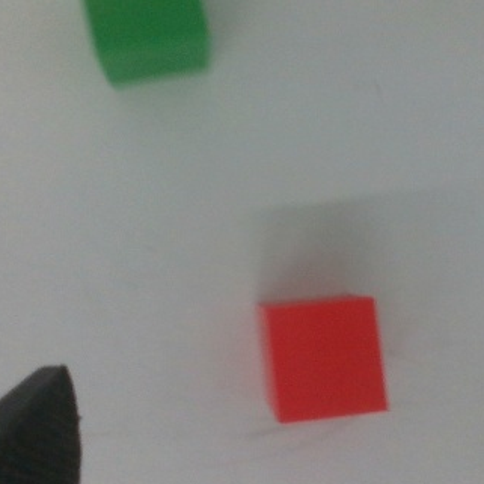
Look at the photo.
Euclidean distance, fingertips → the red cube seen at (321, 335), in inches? It measures 5.7 inches.
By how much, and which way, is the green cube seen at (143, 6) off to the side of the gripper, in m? It comes to 0.058 meters left.
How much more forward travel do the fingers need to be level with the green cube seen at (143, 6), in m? I'd say 0.203 meters.
